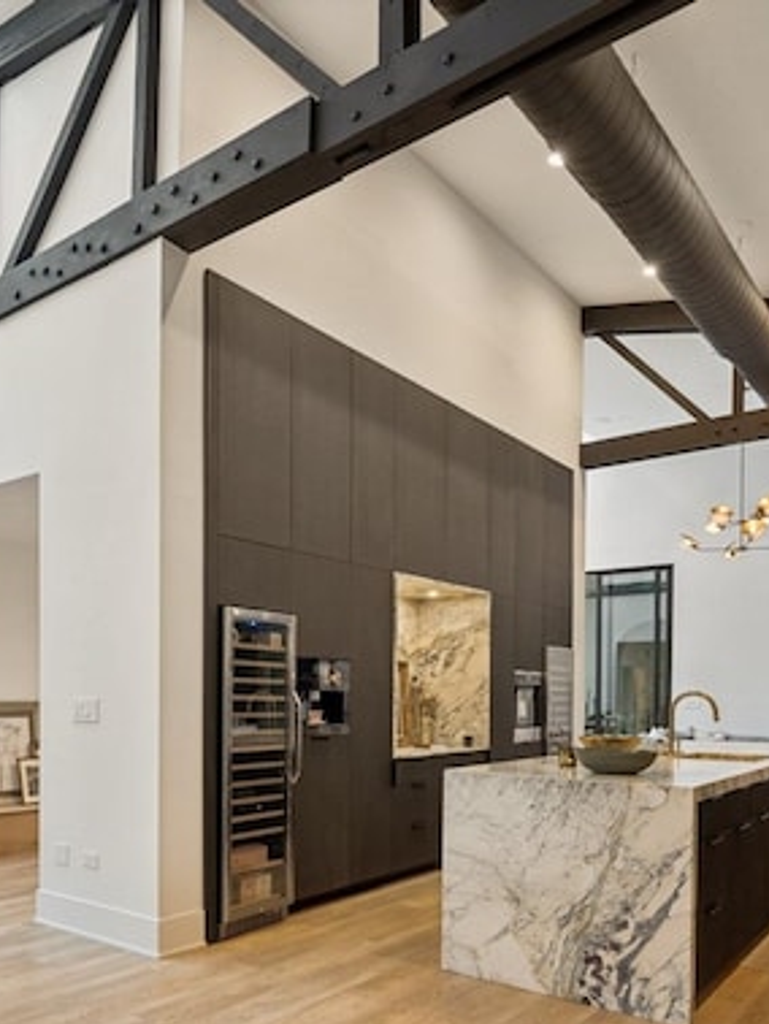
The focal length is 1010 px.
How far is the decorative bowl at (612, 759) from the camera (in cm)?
428.1
